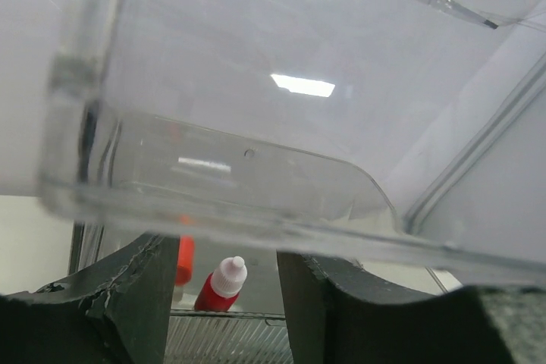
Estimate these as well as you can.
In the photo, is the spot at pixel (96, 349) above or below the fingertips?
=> below
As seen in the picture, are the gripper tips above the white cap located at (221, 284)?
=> yes
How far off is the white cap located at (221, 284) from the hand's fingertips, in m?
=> 0.030 m
